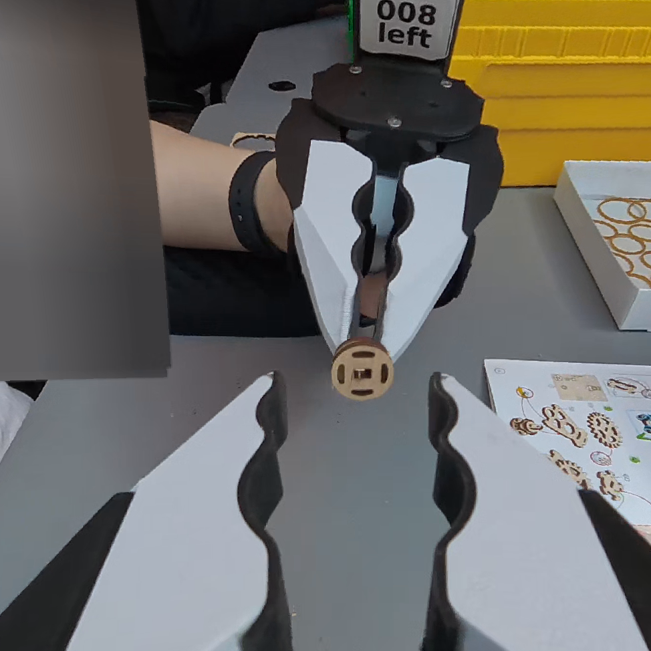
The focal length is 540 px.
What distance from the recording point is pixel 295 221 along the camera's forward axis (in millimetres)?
202

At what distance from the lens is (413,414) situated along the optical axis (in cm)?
30.4

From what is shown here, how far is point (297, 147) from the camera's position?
22.6cm

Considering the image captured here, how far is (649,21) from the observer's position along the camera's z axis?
0.61m

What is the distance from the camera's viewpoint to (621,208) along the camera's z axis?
18.84 inches

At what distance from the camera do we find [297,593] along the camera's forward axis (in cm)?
22.3

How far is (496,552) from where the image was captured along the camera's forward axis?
7.4cm

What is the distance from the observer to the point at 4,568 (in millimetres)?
240
